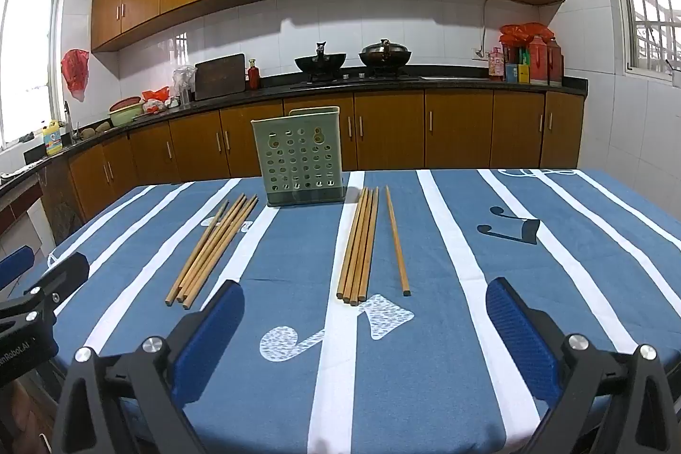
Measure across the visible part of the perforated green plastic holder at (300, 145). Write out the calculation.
True size ≈ 12.8 cm
Opposite edges: (259, 159), (340, 153)
Size in the image = √((340 - 259)² + (159 - 153)²) = 81 px
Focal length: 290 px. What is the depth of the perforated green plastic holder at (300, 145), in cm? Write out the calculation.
Depth = focal length × true size / size in the image = 290 × 12.8 / 81 = 45.8 cm
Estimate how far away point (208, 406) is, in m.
0.15
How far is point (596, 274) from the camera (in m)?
0.26
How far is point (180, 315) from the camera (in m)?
0.24
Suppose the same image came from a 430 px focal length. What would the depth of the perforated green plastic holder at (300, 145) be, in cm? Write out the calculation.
Depth = focal length × true size / size in the image = 430 × 12.8 / 81 = 68.0 cm
